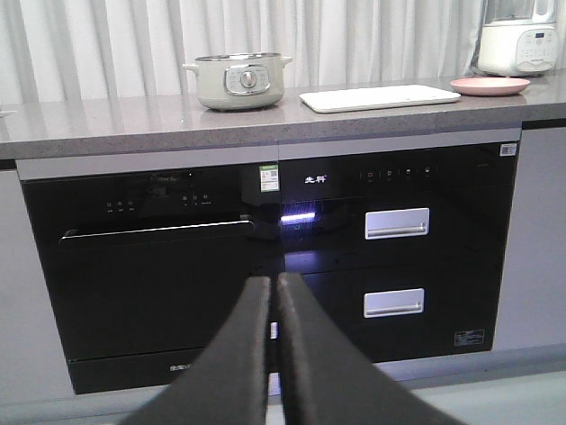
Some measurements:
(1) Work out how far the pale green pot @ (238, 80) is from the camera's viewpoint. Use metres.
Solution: I'd estimate 1.101 metres.
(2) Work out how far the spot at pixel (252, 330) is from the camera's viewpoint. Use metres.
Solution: I'd estimate 0.088 metres.
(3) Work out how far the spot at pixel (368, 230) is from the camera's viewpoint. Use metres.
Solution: I'd estimate 1.138 metres.
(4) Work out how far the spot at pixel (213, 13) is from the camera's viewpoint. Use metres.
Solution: I'd estimate 1.490 metres.
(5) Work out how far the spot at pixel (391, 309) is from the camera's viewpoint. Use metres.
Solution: I'd estimate 1.240 metres.
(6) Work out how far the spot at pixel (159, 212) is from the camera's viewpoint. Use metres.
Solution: I'd estimate 1.050 metres.
